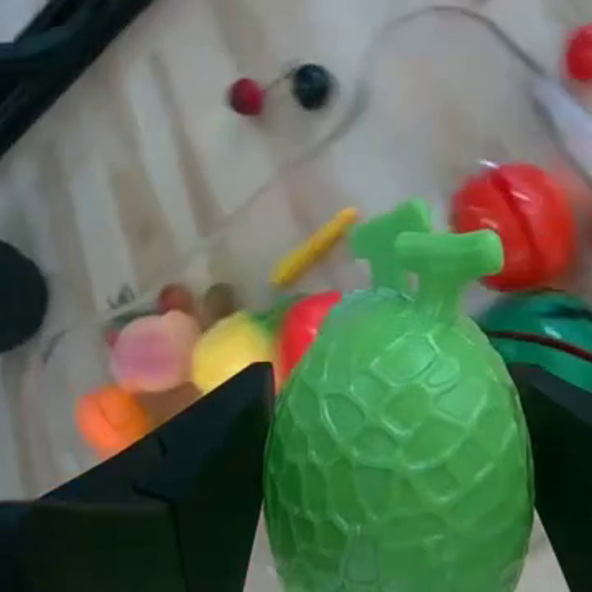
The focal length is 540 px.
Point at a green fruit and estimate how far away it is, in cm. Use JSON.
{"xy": [400, 471], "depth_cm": 7.4}
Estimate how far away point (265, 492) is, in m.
0.089
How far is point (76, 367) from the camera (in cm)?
40.2
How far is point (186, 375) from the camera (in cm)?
32.3
